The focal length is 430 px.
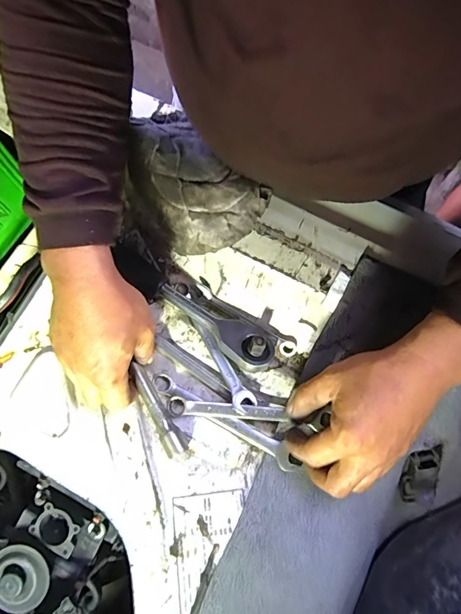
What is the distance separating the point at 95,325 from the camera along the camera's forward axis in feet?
1.167

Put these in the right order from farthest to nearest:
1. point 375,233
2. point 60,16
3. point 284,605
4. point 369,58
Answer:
point 375,233
point 284,605
point 60,16
point 369,58

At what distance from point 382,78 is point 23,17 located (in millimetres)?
255

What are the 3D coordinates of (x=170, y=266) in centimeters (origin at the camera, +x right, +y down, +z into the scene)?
(-6.8, -4.6, 48.4)

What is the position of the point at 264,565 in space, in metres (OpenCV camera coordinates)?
(0.031, 0.238, 0.392)

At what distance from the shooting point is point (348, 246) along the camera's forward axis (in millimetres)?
450

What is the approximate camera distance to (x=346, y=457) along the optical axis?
0.356 m

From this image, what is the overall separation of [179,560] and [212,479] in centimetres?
7.6

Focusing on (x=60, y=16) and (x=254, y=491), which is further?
(x=254, y=491)

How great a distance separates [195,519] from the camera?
1.324ft

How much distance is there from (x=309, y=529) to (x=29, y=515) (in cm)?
29.1

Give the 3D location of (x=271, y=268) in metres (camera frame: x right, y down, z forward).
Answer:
(0.043, -0.041, 0.444)

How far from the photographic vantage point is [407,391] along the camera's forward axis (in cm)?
34.2

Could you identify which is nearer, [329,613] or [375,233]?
[329,613]

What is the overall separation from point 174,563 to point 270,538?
0.092 metres

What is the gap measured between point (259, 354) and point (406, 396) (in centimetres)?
14.4

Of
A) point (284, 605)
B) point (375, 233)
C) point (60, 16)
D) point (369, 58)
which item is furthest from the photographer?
point (375, 233)

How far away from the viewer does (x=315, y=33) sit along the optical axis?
9.52 inches

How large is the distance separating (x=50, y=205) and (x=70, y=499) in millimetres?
314

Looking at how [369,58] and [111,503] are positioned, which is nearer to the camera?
[369,58]

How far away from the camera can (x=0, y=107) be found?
1.523 feet

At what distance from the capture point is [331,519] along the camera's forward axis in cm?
40.7

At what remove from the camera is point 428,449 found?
16.92 inches
